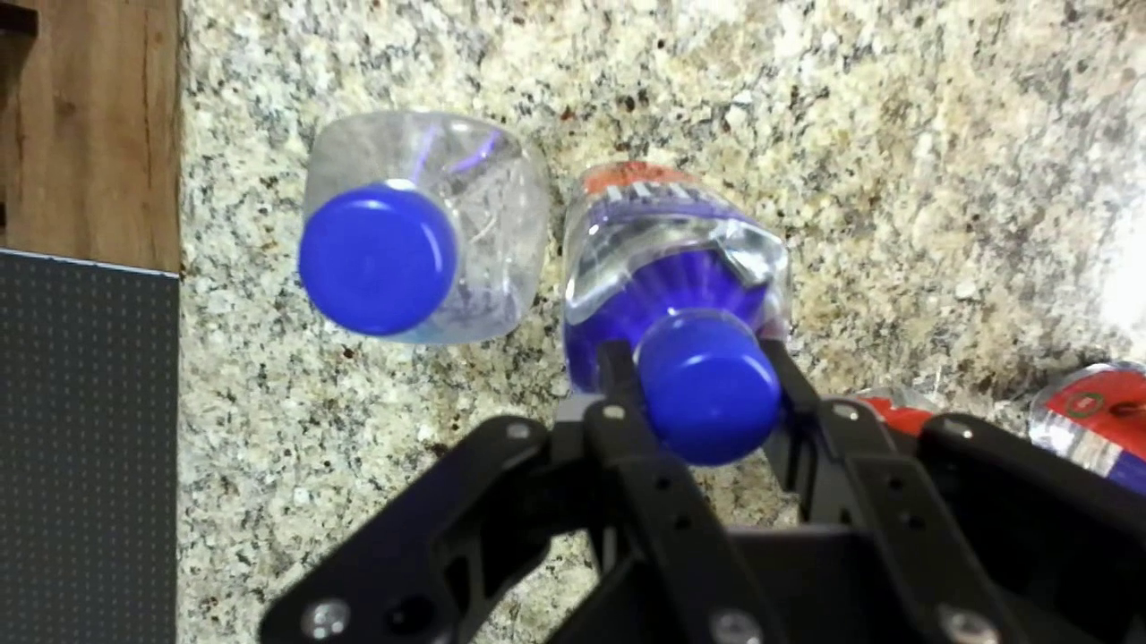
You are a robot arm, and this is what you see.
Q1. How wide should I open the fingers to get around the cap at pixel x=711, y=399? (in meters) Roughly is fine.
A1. Approximately 0.03m.

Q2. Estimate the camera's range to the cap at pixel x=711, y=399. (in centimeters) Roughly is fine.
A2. 13cm or so.

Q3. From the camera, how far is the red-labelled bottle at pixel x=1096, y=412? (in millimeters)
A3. Close to 299mm.

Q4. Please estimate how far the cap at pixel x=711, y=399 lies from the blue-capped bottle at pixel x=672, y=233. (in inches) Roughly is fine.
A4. Roughly 2in.

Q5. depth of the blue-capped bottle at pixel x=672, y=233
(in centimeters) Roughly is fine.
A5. Estimated at 17cm.

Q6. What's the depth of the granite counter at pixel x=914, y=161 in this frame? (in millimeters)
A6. 306mm from the camera.

